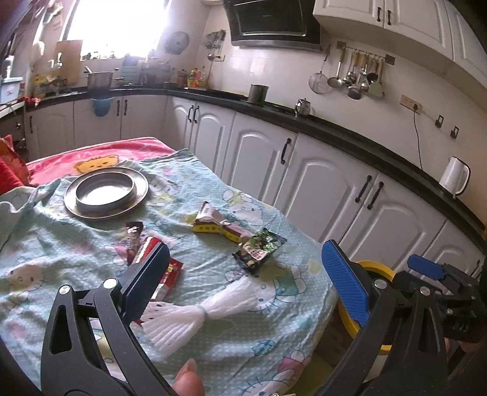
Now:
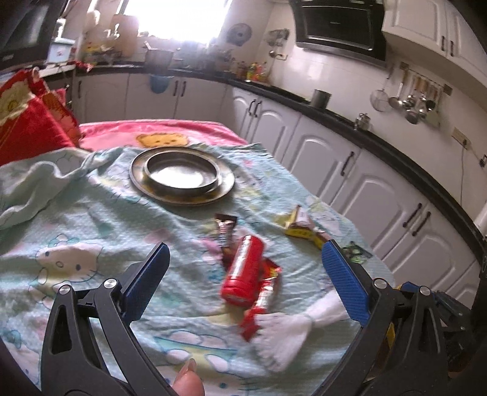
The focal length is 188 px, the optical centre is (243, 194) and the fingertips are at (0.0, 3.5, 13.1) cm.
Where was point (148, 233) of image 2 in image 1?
[76, 246]
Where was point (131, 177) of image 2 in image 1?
[65, 203]
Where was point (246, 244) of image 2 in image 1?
[145, 244]
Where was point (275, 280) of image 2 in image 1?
[171, 274]
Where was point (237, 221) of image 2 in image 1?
[145, 226]
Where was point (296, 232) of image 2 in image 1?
[203, 228]
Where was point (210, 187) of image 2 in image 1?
[124, 199]
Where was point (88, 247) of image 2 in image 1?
[36, 262]
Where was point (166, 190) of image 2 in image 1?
[89, 208]
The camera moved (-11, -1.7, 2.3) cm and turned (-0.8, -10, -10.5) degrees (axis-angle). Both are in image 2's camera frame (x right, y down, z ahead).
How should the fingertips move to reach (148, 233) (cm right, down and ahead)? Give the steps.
In image 1: (76, 246)
Lens distortion: too large to triangulate
Depth ≈ 21.4 cm
Right of the camera ≈ -12.1 cm
Down from the camera ≈ 5.0 cm
Offset = (right, down, depth) - fingertips = (-12.1, 5.0, 21.4) - (0.0, 3.5, 13.1) = (-12.1, 1.5, 8.3) cm
Between the fingers? no
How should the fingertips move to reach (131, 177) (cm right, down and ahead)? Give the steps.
In image 1: (65, 203)
Lens distortion: too large to triangulate
Depth ≈ 26.8 cm
Right of the camera ≈ -18.4 cm
Down from the camera ≈ -2.7 cm
Offset = (right, down, depth) - fingertips = (-18.4, -2.7, 26.8) - (0.0, 3.5, 13.1) = (-18.4, -6.2, 13.7) cm
Between the fingers? no
